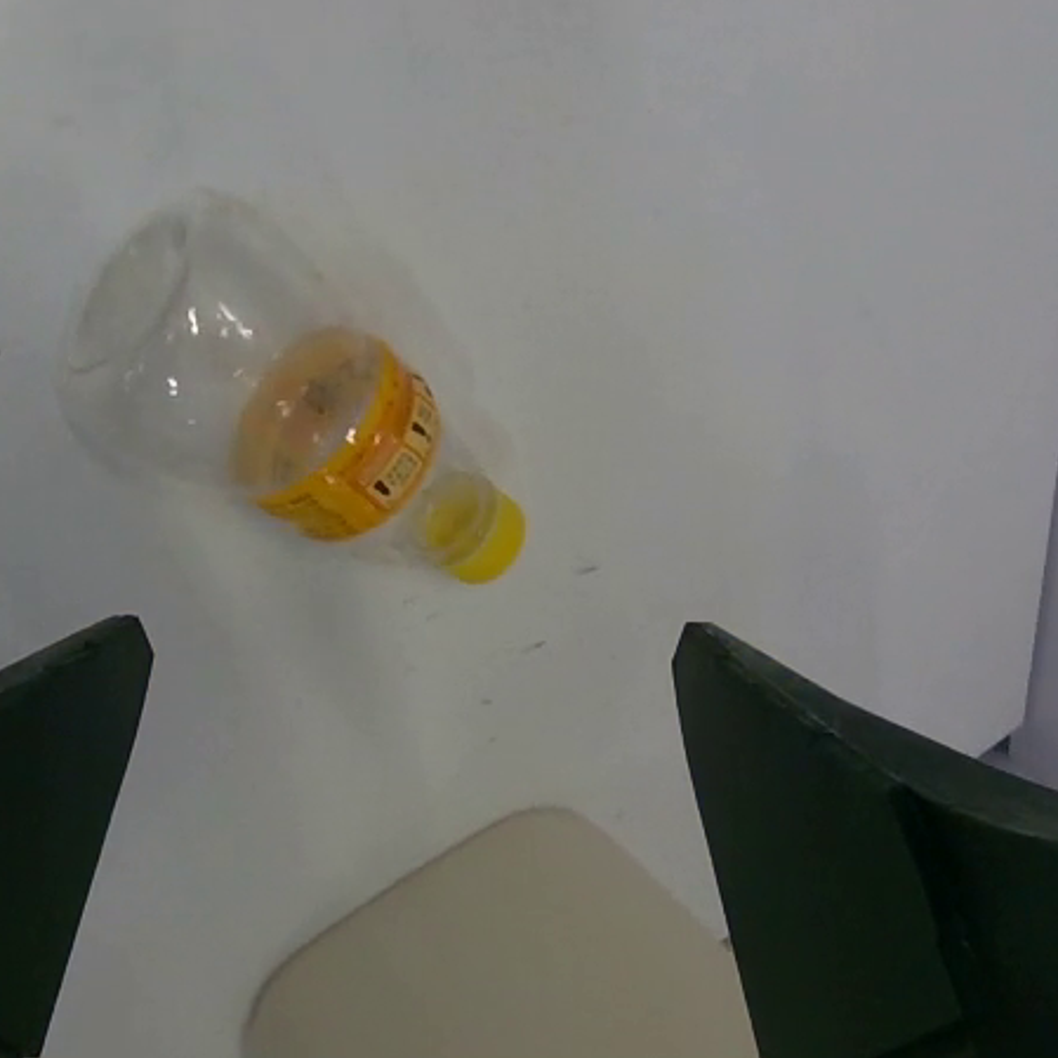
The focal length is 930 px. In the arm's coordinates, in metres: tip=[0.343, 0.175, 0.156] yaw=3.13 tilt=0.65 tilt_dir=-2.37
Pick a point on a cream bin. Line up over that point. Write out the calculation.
Cream bin: pixel (517, 976)
Spot straight below the gripper: (190, 408)
Error right in the picture ≈ 0.077 m
Error up in the picture ≈ -0.205 m
Picture right, in the arm's axes = (cos(yaw), sin(yaw)) = (cos(3.13), sin(3.13)) = (-1.000, 0.012)
Picture up, in the arm's axes = (-sin(yaw), cos(yaw)) = (-0.012, -1.000)
Move = error right × picture right + error up × picture up = 0.077 × (-1.000, 0.012) + (-0.205) × (-0.012, -1.000) = (-0.075, 0.206) m
Target = tip + move = (0.343, 0.175) + (-0.075, 0.206) = (0.268, 0.381) m
Distance to move = √((-0.075)² + 0.206²) = 0.219 m
Lined up to begin with (within 0.02 m)? 0.219 ≥ 0.02, so no
